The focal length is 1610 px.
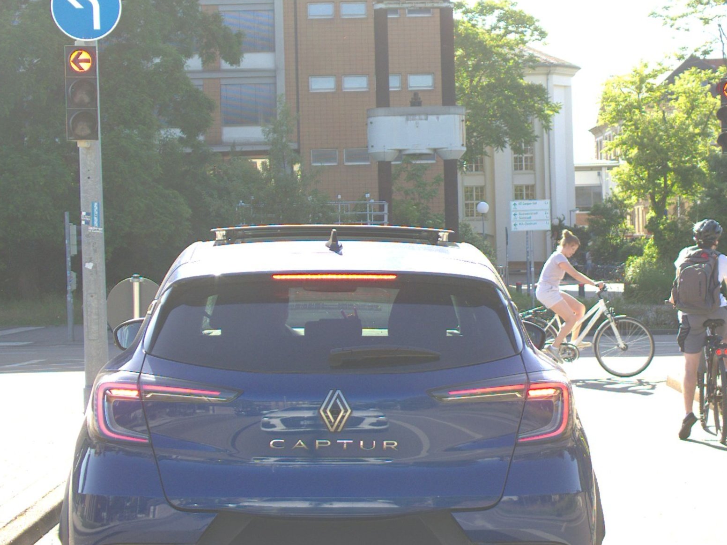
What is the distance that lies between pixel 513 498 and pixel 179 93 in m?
50.8

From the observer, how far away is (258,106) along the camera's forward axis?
7967 cm

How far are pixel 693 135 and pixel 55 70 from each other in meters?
34.6

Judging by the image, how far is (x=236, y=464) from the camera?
491 centimetres

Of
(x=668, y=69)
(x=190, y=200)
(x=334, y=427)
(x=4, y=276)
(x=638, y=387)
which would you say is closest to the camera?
(x=334, y=427)

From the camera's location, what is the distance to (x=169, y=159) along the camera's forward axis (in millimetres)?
53194

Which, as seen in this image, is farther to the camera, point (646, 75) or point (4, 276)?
point (646, 75)

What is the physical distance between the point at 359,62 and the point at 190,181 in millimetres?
20291

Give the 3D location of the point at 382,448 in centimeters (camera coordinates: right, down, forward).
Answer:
(6, 53, 487)

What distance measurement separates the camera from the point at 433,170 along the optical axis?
68.6 meters

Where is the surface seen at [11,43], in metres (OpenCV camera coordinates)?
(-10.95, -7.10, 50.20)

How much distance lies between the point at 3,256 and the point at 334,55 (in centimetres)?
3109

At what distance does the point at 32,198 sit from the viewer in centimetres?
5064

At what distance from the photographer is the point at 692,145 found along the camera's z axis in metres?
75.6

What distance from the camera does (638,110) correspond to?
7862 cm

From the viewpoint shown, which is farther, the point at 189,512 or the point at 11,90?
the point at 11,90

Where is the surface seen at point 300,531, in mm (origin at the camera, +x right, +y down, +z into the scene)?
(-192, 785, 4896)

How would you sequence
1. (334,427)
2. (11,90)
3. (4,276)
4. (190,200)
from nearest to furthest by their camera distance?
(334,427) < (11,90) < (190,200) < (4,276)

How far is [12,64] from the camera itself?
166 feet

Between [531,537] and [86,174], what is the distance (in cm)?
4818

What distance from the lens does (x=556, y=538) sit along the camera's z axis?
4.90 meters

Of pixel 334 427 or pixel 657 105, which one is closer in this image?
pixel 334 427

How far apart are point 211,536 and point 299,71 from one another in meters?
75.4
